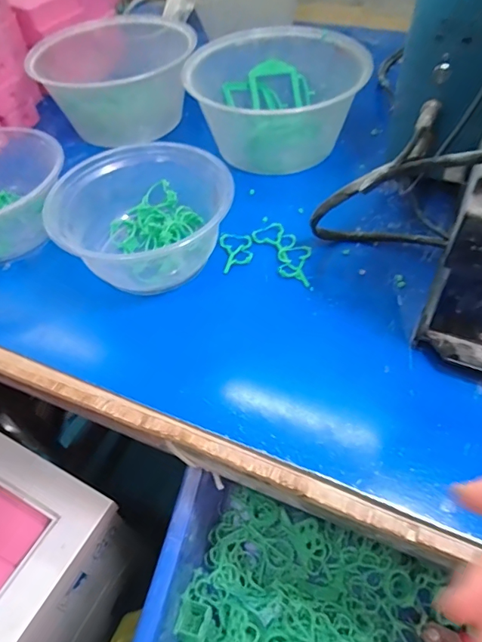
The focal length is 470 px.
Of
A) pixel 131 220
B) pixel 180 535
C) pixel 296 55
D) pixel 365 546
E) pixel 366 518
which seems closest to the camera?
pixel 366 518

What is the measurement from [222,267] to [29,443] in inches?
34.14

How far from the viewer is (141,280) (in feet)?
1.181

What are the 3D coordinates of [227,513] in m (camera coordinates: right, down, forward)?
(-0.011, 0.157, 0.384)

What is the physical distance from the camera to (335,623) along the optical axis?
0.335 metres

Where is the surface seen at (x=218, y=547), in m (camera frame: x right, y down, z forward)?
(-0.017, 0.176, 0.365)

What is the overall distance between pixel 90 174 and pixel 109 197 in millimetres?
25

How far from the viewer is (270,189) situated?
0.435m

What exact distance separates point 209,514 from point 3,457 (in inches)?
8.92

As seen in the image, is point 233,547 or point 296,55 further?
point 296,55

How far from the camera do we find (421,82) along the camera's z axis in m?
0.349

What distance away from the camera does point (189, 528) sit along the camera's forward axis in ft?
1.084

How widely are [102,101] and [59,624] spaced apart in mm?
490

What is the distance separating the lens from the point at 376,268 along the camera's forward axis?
0.364 m

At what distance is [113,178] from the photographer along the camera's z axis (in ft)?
1.279

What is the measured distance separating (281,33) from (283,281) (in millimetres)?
281

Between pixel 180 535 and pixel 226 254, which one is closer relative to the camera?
pixel 180 535

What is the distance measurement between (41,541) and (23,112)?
1.434 ft

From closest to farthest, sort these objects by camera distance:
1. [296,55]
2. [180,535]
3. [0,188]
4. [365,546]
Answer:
[180,535] → [365,546] → [0,188] → [296,55]

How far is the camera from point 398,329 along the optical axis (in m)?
0.325

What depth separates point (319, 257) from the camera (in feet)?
1.226

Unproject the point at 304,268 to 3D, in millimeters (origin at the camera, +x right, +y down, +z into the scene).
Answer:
(49, -41, 366)
